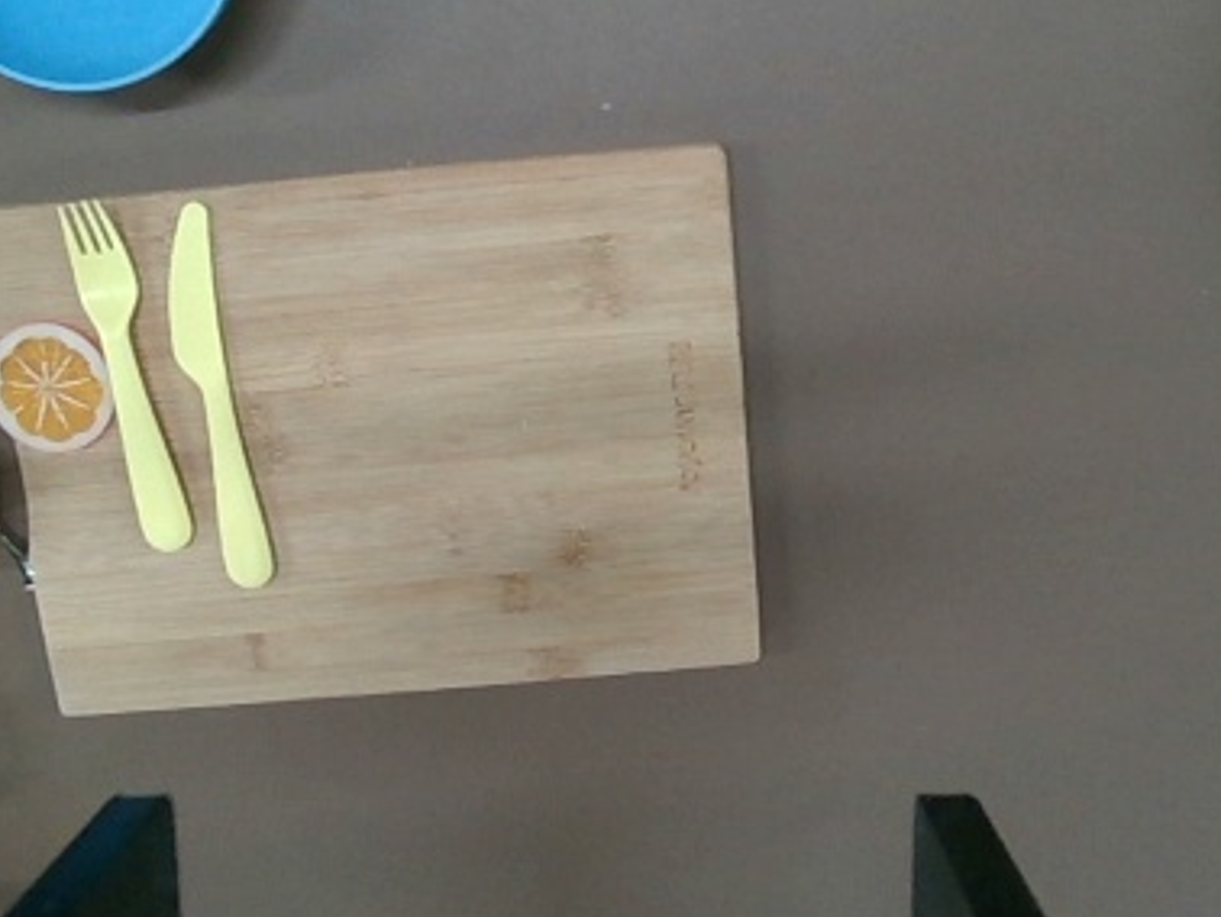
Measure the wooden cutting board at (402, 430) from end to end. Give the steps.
Real size ≈ 32.4 cm
Opposite edges: (20, 461), (741, 404)
Apparent size = √((741 - 20)² + (461 - 404)²) = 723 px
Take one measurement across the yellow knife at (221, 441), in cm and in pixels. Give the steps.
Real size ≈ 16.8 cm
Opposite edges: (178, 217), (250, 585)
Apparent size = √((250 - 178)² + (585 - 217)²) = 375 px
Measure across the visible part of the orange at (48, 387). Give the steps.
Real size ≈ 5.7 cm
Opposite edges: (48, 324), (48, 450)
Apparent size = 450 - 324 = 126 px
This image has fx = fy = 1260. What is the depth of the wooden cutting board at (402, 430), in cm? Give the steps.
Depth = focal length × real size / apparent size = 1260 × 32.4 / 723 = 56.5 cm
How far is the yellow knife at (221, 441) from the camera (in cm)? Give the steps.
Depth = focal length × real size / apparent size = 1260 × 16.8 / 375 = 56.4 cm
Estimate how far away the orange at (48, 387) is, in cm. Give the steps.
Depth = focal length × real size / apparent size = 1260 × 5.7 / 126 = 57.0 cm
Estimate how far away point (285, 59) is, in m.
0.537
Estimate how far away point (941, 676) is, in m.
0.597
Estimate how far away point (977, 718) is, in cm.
60.1
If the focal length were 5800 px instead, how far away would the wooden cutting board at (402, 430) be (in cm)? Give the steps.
Depth = focal length × real size / apparent size = 5800 × 32.4 / 723 = 259.9 cm
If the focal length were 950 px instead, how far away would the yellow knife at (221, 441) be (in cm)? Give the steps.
Depth = focal length × real size / apparent size = 950 × 16.8 / 375 = 42.6 cm
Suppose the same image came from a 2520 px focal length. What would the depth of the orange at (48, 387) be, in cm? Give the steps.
Depth = focal length × real size / apparent size = 2520 × 5.7 / 126 = 114.0 cm
